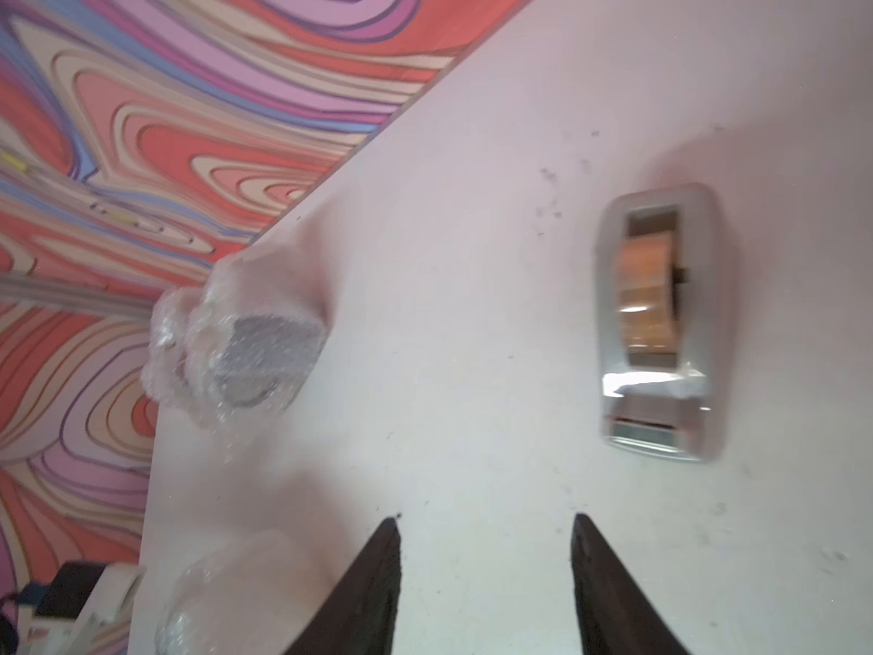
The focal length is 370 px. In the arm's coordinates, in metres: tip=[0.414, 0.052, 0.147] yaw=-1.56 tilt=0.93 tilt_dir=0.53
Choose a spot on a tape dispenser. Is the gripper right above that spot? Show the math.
Tape dispenser: pixel (659, 323)
Spot straight below the gripper: (628, 491)
Error right in the picture ≈ 0.036 m
Error up in the picture ≈ 0.068 m
Picture right, in the arm's axes = (cos(yaw), sin(yaw)) = (cos(-1.56), sin(-1.56)) = (0.011, -1.000)
Picture up, in the arm's axes = (-sin(yaw), cos(yaw)) = (1.000, 0.011)
Move = error right * picture right + error up * picture up = 0.036 * (0.011, -1.000) + 0.068 * (1.000, 0.011) = (0.068, -0.035) m
Target = tip + move = (0.414, 0.052) + (0.068, -0.035) = (0.482, 0.017) m
Distance to move = sqrt(0.068^2 + (-0.035)^2) = 0.076 m
Lined up (within 0.02 m)? 0.076 >= 0.02, so no
